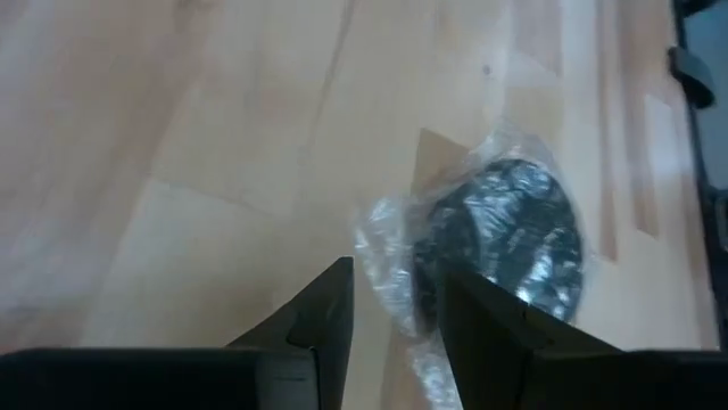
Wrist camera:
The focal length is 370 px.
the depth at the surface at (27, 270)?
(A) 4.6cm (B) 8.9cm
(B)
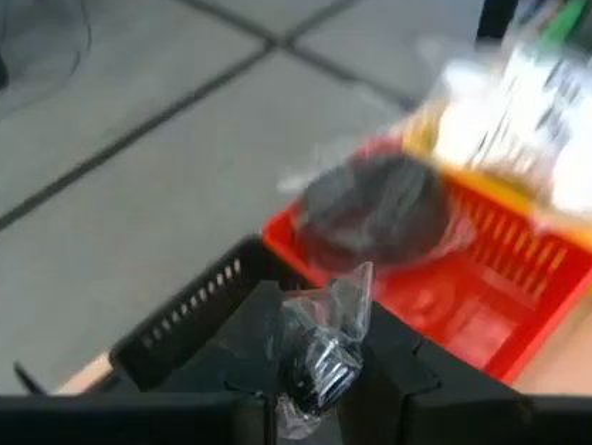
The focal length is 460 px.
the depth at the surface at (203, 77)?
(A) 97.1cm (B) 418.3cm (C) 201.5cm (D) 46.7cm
(C)
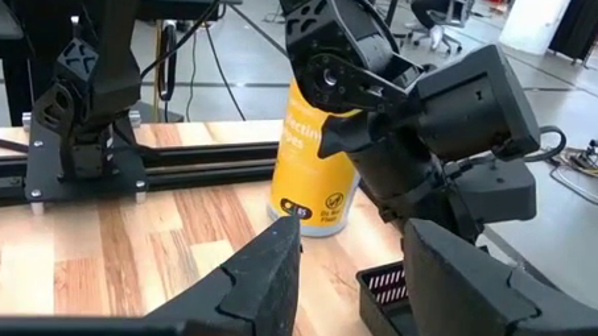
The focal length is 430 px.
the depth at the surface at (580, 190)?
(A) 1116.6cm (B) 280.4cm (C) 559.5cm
(B)
